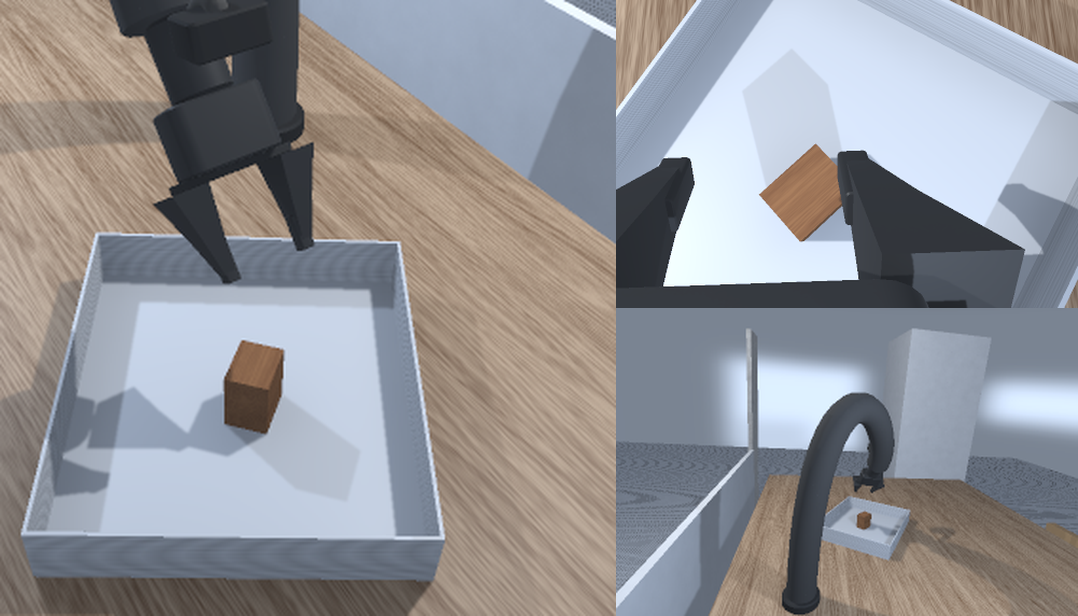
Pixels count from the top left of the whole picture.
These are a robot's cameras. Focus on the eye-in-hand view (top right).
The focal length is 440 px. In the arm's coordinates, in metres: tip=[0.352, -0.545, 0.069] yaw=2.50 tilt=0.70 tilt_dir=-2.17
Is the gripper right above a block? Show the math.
Block: at (805, 193)
Going straight down, the gripper lands at: (786, 194)
Offset right in the image ~ 0.011 m
Offset up in the image ~ 0.001 m
Image right, in the arm's axes = (cos(yaw), sin(yaw)) = (cos(2.50), sin(2.50)) = (-0.801, 0.598)
Image up, in the arm's axes = (-sin(yaw), cos(yaw)) = (-0.598, -0.801)
Move = offset right * image right + offset up * image up = 0.011 * (-0.801, 0.598) + 0.001 * (-0.598, -0.801) = (-0.009, 0.006) m
Target = tip + move = (0.352, -0.545) + (-0.009, 0.006) = (0.343, -0.539) m
Distance to move = sqrt((-0.009)**2 + 0.006**2) = 0.011 m
Lined up (within 0.02 m)? 0.011 < 0.02, so yes
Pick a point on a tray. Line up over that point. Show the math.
Tray: at (876, 89)
Going straight down, the gripper lands at: (786, 194)
Offset right in the image ~ 0.062 m
Offset up in the image ~ 0.075 m
Image right, in the arm's axes = (cos(yaw), sin(yaw)) = (cos(2.50), sin(2.50)) = (-0.801, 0.598)
Image up, in the arm's axes = (-sin(yaw), cos(yaw)) = (-0.598, -0.801)
Move = offset right * image right + offset up * image up = 0.062 * (-0.801, 0.598) + 0.075 * (-0.598, -0.801) = (-0.095, -0.023) m
Target = tip + move = (0.352, -0.545) + (-0.095, -0.023) = (0.257, -0.568) m
Distance to move = sqrt((-0.095)**2 + (-0.023)**2) = 0.098 m
Lined up before moving (within 0.02 m)? 0.098 >= 0.02, so no
